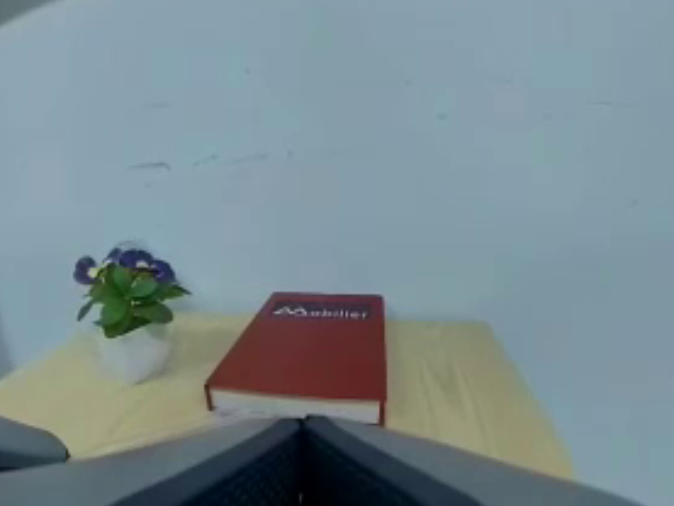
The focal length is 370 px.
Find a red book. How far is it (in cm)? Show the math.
Pixel: (307, 358)
Endpoints: (226, 354), (386, 360)
Apparent size = sqrt((386 - 226)**2 + (360 - 354)**2) = 160 px
Physical size ~ 16.5 cm
Depth = focal length * physical size / apparent size = 370 * 16.5 / 160 = 38.2 cm
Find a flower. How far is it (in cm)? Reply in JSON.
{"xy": [130, 293], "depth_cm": 33.9}
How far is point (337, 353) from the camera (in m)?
0.368
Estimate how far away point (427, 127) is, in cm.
46.6
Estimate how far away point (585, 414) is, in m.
0.493
